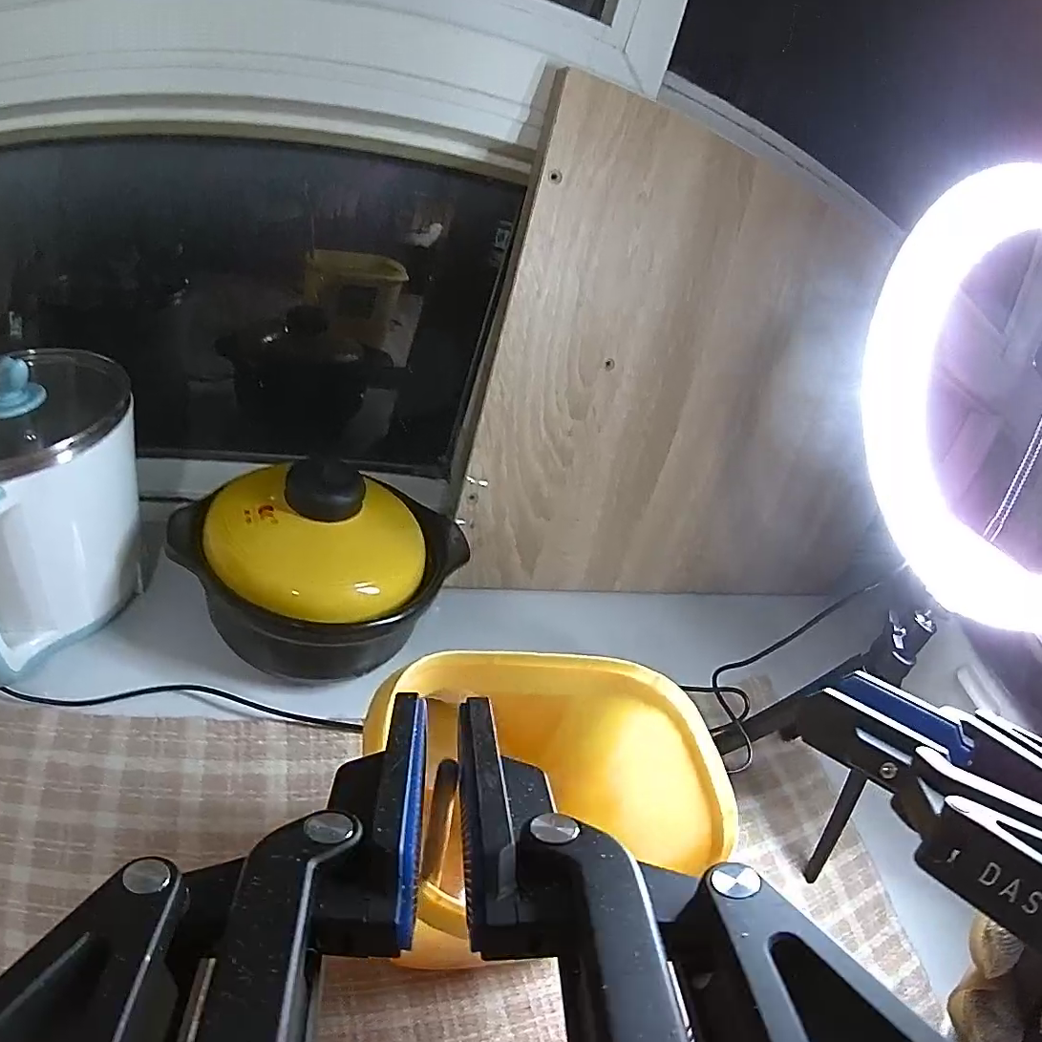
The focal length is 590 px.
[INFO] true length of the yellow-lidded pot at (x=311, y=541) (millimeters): 143
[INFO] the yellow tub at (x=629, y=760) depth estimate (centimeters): 25.5
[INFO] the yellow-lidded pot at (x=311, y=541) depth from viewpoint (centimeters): 33.6
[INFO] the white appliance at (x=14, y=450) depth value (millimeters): 252
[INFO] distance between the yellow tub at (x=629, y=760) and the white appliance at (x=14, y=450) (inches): 13.8
